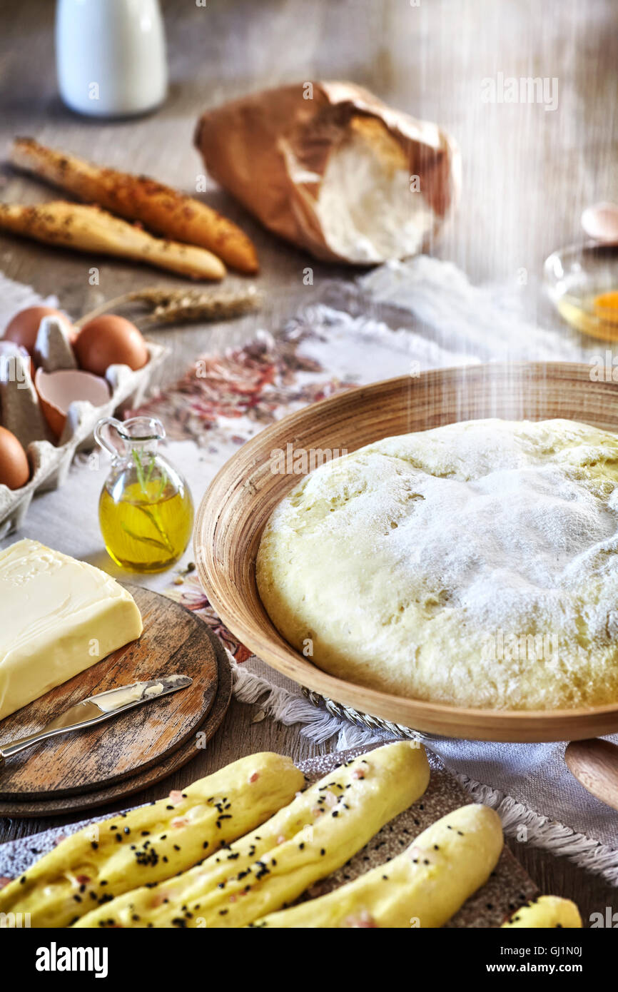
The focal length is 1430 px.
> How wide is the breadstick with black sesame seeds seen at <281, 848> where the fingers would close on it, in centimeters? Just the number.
3.2
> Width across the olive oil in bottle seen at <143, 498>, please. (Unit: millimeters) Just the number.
48
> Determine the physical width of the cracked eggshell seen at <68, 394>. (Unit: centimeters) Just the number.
4.2
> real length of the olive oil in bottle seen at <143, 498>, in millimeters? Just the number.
82
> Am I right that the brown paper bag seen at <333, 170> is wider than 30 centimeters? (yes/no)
No
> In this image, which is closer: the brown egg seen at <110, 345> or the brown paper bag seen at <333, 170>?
brown egg
